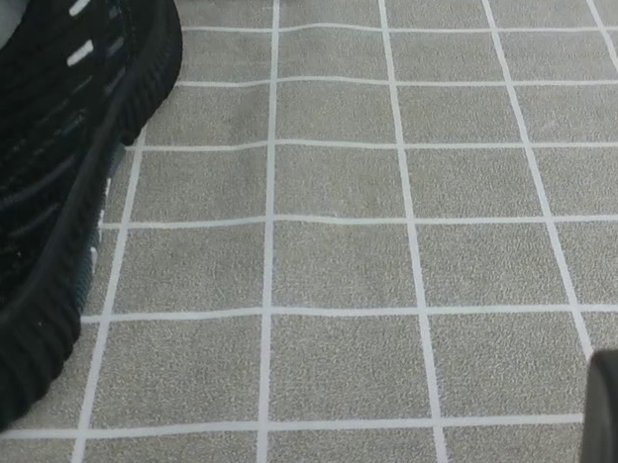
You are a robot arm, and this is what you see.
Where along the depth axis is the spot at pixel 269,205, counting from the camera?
30.4 centimetres
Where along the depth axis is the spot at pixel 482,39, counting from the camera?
37.2 centimetres
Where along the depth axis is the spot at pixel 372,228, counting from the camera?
29.4 centimetres
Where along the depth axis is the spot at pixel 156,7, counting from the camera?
32.8 centimetres
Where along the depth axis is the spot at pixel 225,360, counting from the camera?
25.8 centimetres
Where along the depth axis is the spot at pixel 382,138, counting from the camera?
32.7 centimetres
